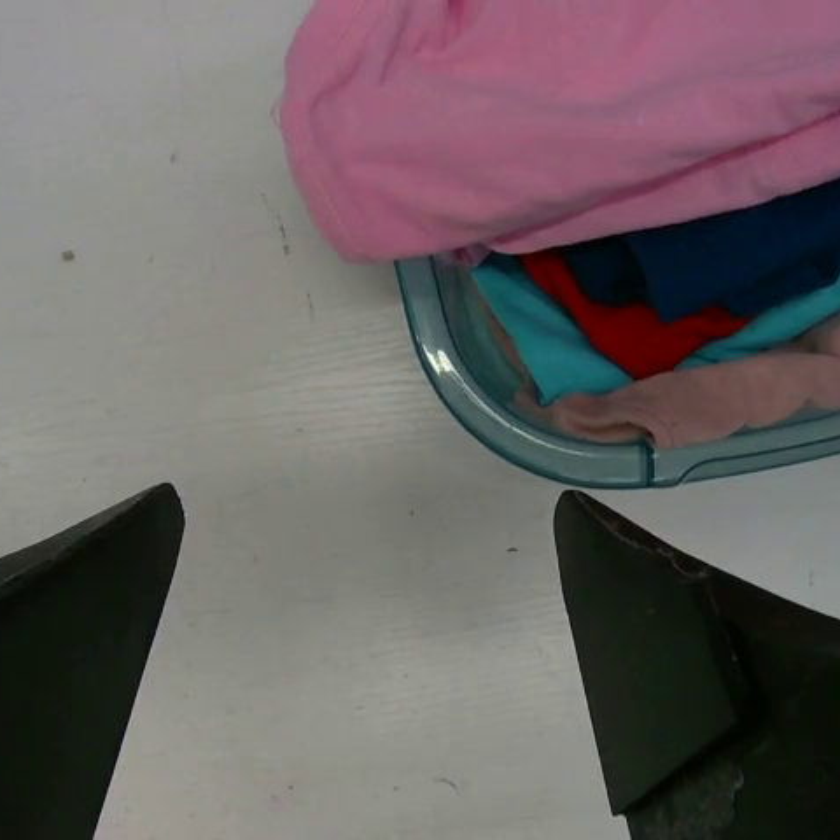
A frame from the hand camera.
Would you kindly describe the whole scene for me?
A teal plastic container holding pieces of fabric in several colours sits on a pale, marked surface, with a large pink cloth draped over its edge. Two dark gripper jaws reach in from the lower left and lower right, with nothing between them but the bare surface.
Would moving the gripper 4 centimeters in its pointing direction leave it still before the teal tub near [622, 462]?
yes
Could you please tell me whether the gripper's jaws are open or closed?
The gripper's jaws are open.
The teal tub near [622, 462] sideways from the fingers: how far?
right: 8.8 centimeters
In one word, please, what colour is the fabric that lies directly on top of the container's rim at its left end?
Pink
